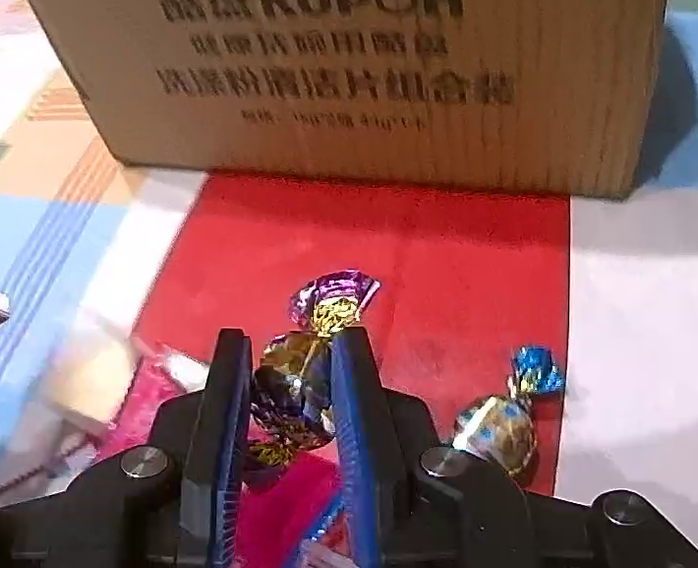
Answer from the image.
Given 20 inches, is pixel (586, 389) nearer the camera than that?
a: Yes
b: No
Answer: a: Yes
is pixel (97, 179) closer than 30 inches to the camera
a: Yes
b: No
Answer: a: Yes
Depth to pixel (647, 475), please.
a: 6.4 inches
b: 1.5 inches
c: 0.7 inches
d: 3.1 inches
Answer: a: 6.4 inches
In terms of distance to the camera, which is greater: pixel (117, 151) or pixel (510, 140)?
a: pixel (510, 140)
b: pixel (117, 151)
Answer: b: pixel (117, 151)
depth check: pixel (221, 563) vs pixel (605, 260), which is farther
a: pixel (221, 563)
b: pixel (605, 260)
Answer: b: pixel (605, 260)
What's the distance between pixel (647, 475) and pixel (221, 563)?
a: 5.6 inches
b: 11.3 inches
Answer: a: 5.6 inches
